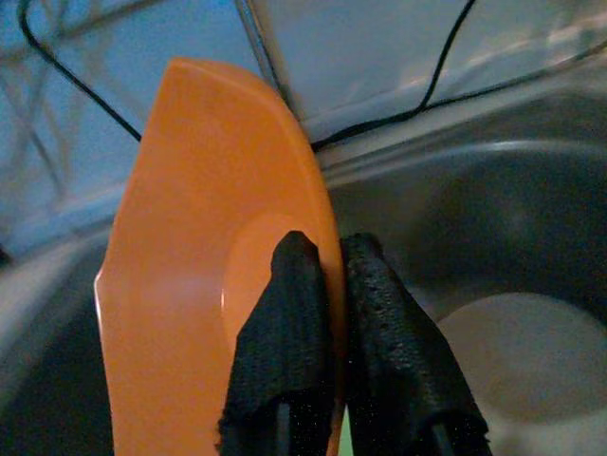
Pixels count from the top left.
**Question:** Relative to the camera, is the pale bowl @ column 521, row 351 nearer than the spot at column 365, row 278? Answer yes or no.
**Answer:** no

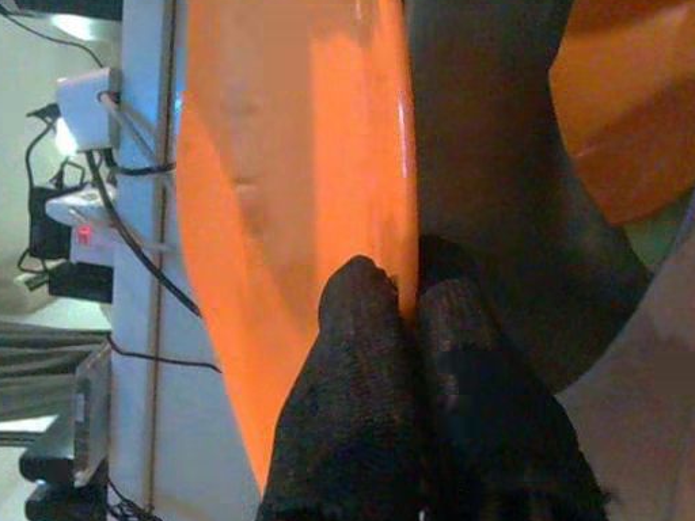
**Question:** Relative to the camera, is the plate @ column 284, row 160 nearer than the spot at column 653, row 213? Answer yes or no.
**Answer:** yes

